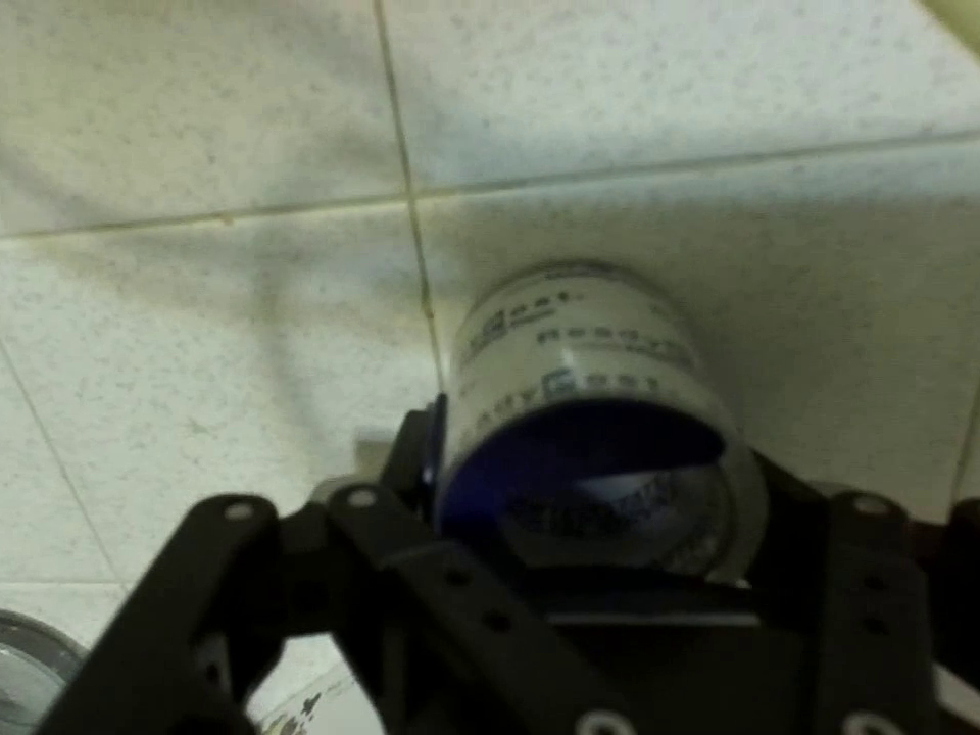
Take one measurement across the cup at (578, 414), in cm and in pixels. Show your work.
Actual size ≈ 4.8 cm
Opposite edges: (448, 405), (737, 427)
Size in the image = √((737 - 448)² + (427 - 405)²) = 290 px
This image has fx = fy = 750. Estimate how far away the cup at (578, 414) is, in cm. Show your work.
Distance from the camera = focal length · actual size / size in the image = 750 · 4.8 / 290 = 12.4 cm
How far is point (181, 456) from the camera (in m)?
0.194
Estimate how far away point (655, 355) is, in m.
0.126
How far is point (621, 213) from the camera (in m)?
0.143
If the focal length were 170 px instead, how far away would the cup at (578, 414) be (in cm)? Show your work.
Distance from the camera = focal length · actual size / size in the image = 170 · 4.8 / 290 = 2.8 cm
